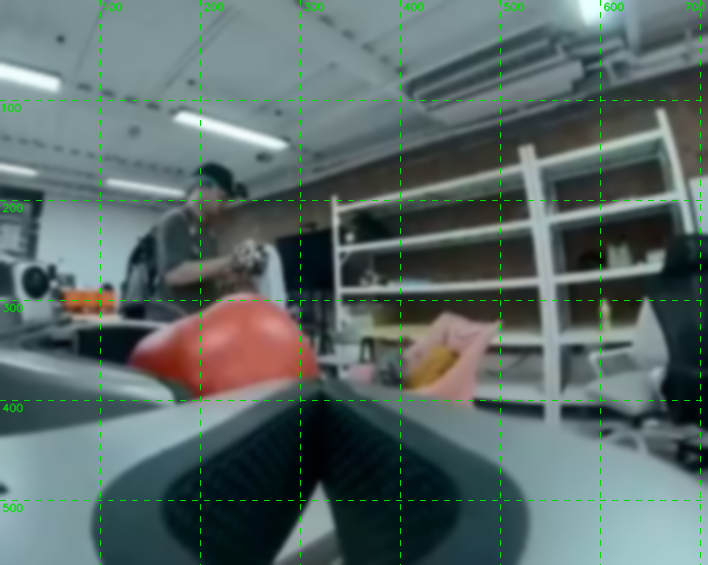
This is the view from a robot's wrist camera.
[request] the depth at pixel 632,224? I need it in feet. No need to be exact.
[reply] 7
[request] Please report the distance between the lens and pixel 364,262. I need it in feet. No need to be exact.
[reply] 12
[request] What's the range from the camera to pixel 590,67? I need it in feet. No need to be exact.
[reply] 7
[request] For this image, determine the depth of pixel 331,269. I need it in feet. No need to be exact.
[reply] 12
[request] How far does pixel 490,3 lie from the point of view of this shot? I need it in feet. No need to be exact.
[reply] 6
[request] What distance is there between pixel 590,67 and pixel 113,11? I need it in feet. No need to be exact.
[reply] 11
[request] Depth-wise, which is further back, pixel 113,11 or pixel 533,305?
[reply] pixel 533,305
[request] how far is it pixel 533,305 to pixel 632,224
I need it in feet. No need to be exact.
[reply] 3
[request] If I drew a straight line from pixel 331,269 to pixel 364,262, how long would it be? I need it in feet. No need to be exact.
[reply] 1
